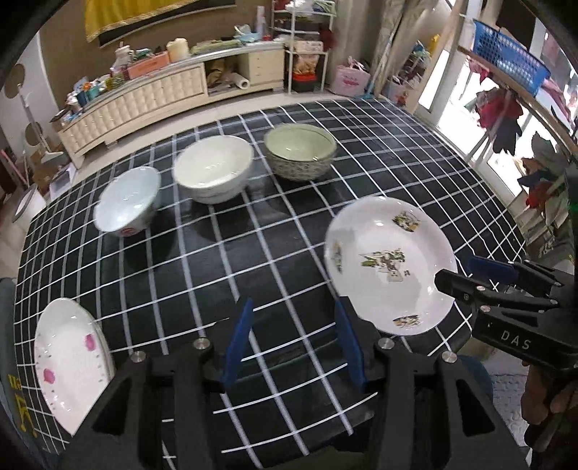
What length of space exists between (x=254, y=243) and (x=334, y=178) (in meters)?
0.164

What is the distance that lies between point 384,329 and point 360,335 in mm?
130

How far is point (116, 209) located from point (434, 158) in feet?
2.011

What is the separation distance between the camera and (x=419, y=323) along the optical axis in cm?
19.9

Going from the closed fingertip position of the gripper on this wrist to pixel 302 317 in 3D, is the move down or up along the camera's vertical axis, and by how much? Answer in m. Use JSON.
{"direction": "down", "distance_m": 0.044}

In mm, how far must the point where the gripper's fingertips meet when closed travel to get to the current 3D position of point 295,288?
112

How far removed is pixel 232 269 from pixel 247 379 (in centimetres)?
12.3

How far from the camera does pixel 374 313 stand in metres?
0.218

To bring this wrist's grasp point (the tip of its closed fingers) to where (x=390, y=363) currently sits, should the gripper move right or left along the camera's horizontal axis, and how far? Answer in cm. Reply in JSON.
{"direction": "right", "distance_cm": 3.4}

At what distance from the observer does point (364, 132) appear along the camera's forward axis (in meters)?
0.417

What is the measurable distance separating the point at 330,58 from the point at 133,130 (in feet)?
5.095

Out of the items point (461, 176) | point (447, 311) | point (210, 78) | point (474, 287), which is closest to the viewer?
point (474, 287)

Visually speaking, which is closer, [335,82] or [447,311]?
[447,311]

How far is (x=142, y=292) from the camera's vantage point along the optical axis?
8.81 inches

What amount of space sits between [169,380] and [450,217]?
414 mm

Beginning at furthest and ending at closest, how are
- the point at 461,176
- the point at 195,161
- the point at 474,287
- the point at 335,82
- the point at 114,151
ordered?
the point at 335,82 > the point at 114,151 > the point at 461,176 > the point at 195,161 > the point at 474,287

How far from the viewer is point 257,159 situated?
0.346 m

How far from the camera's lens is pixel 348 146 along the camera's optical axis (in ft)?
1.254

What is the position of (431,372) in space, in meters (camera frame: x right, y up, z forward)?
(0.053, -0.049, 0.061)

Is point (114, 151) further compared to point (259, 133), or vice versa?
point (114, 151)

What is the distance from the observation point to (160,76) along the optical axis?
2.985ft

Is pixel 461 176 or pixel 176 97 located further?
pixel 176 97

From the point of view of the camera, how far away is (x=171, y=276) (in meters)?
0.238

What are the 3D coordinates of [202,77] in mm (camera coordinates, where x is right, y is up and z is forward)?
(-598, 1097, 1081)

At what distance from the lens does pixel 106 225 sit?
0.722 feet

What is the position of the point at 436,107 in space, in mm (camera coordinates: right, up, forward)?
(1172, 1100, 1265)

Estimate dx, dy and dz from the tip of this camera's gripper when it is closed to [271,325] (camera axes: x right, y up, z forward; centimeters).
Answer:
(-2.1, -5.2, 8.8)
